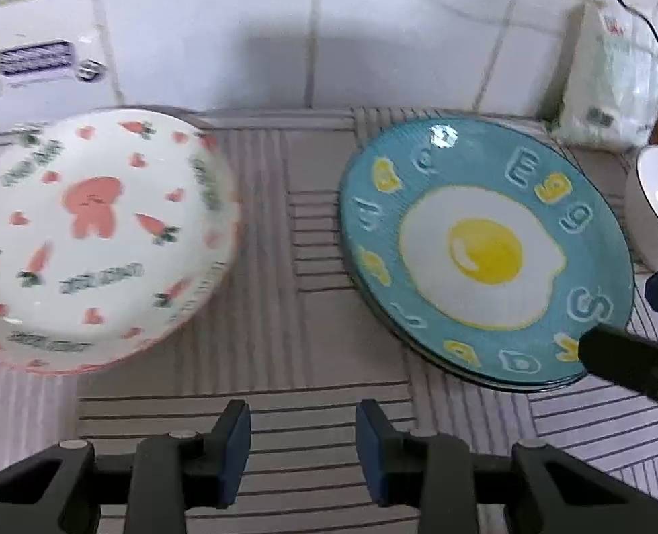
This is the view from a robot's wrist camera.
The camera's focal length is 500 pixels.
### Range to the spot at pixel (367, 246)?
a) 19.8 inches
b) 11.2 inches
b

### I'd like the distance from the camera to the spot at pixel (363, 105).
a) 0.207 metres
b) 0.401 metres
b

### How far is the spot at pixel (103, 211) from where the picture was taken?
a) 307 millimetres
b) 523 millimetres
a

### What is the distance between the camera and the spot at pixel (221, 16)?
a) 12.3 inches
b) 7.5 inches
a

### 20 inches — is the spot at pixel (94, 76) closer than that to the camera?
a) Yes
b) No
a

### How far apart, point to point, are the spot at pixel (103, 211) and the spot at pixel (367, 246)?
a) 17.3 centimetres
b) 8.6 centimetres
a

